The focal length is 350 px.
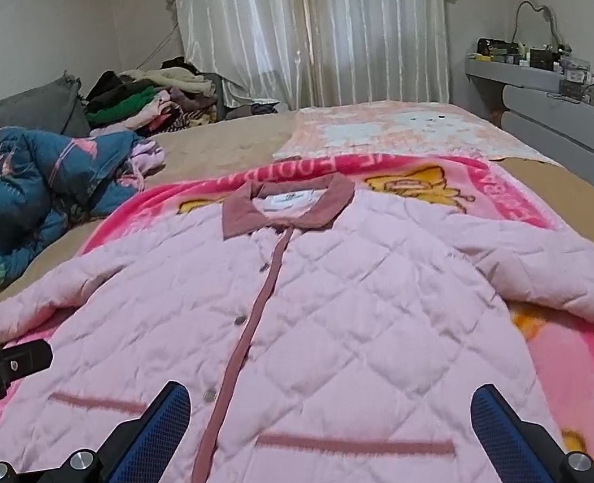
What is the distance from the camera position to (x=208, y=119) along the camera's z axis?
2.398 meters

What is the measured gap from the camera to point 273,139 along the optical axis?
3.904 feet

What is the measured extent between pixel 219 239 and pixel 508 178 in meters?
0.578

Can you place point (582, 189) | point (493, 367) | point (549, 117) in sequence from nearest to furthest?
1. point (493, 367)
2. point (582, 189)
3. point (549, 117)

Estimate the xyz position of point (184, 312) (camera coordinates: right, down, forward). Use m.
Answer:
(-0.130, 0.078, 0.377)

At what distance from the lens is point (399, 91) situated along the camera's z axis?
254.7cm

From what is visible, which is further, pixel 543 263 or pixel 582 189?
pixel 582 189

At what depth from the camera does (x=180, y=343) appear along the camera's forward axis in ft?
1.070

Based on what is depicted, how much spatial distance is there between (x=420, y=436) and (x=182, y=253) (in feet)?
1.332

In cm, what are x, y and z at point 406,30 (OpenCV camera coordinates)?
(79.6, -170.0, 226.7)

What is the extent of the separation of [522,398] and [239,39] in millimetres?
2876

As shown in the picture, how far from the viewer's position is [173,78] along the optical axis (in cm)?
217.5

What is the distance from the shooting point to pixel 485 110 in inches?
98.95

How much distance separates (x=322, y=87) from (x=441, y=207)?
235.2 centimetres

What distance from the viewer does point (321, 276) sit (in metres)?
0.385

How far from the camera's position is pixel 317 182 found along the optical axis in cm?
64.8

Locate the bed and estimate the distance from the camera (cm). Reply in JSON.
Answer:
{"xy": [232, 138], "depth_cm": 130.7}

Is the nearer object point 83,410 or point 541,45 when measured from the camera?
point 83,410
